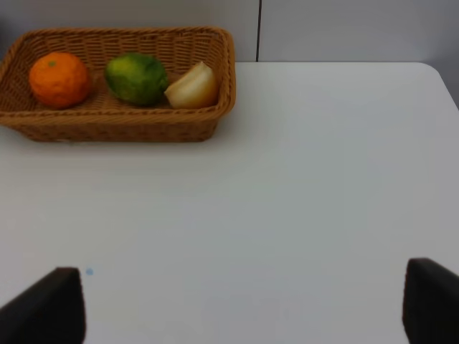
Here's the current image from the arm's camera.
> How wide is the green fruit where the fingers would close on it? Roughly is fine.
Approximately 75 millimeters
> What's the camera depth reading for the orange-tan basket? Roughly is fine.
Approximately 480 millimeters
